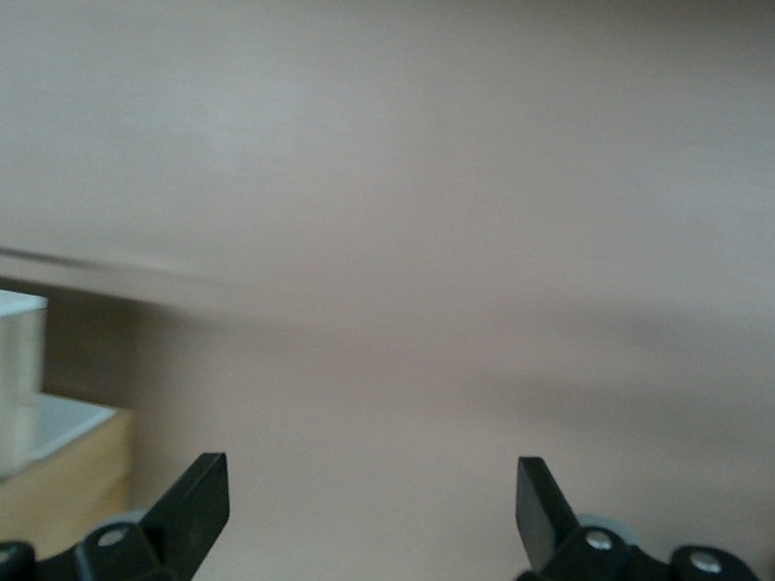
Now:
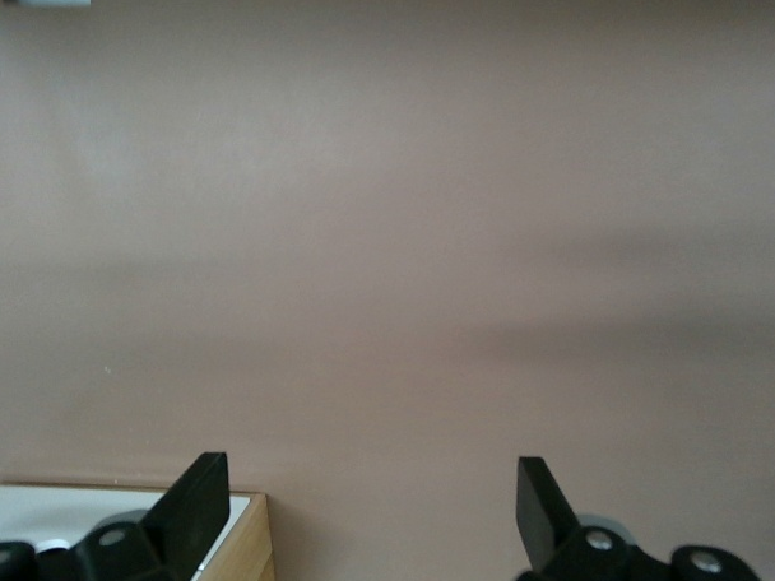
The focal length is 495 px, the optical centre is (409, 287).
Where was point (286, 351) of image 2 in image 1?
[173, 270]
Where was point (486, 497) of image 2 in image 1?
[347, 454]
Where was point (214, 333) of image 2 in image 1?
[104, 239]
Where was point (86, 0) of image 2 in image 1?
out of view
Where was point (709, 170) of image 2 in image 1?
[608, 164]
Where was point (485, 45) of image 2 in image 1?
[416, 0]
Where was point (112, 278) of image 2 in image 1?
[7, 162]
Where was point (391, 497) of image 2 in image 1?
[254, 438]
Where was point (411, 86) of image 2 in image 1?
[338, 26]
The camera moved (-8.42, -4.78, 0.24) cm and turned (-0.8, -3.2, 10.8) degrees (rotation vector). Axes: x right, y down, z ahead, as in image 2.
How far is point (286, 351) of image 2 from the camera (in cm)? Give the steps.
Same point in image 1: (173, 270)
Lens distortion: small
Without the rotation = (173, 270) rotated by (0.8, 3.2, -10.8) degrees = (206, 305)
Parallax in x = 206 - 286 = -80 px
Pixels from centre = 206 - 409 = -203 px
Depth = (focal length * move right - pixels from centre * move ahead) / parallax = (495 * (-8.42) - (-203) * 0.24) / (-80) = (-4167.9 - (-48.72)) / (-80) = -4119.18 / (-80) = 51.5 cm
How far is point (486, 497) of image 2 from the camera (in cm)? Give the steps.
Same point in image 1: (347, 454)
Lens distortion: small
Without the rotation = (347, 454) rotated by (0.8, 3.2, -10.8) degrees = (406, 452)
Parallax in x = 406 - 486 = -80 px
Pixels from centre = 406 - 409 = -3 px
Depth = (focal length * move right - pixels from centre * move ahead) / parallax = (495 * (-8.42) - (-3) * 0.24) / (-80) = (-4167.9 - (-0.72)) / (-80) = -4167.18 / (-80) = 52.1 cm
